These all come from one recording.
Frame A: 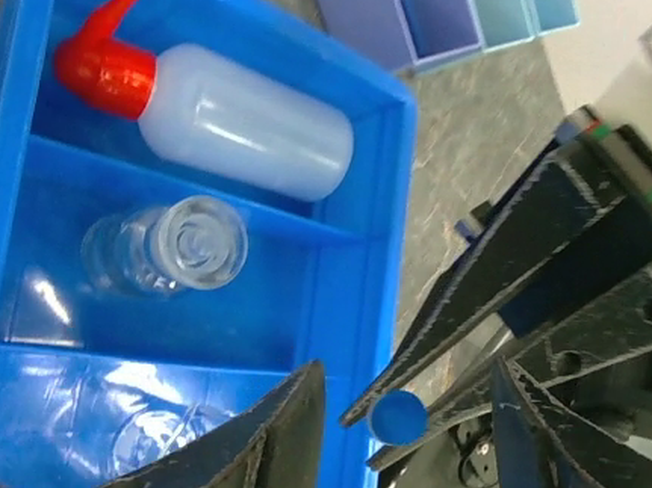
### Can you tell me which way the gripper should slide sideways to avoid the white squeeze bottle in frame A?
right

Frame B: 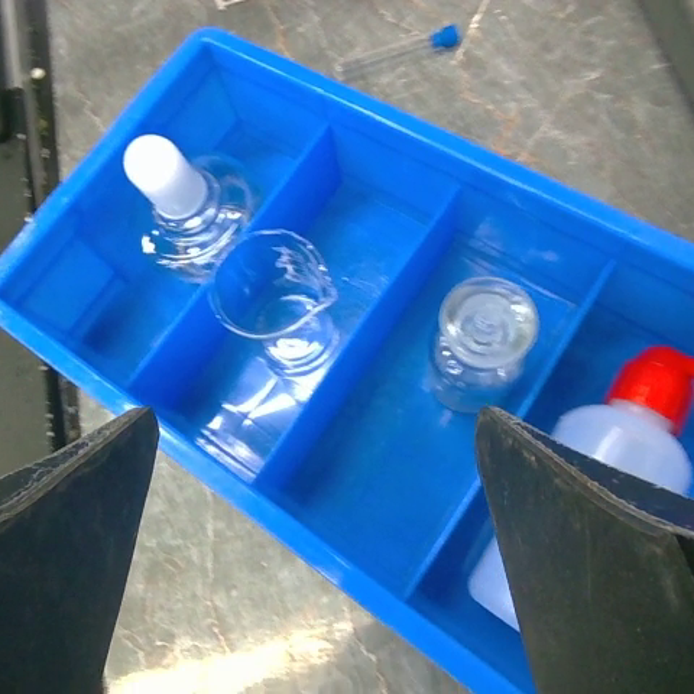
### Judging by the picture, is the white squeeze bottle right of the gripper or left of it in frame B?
right

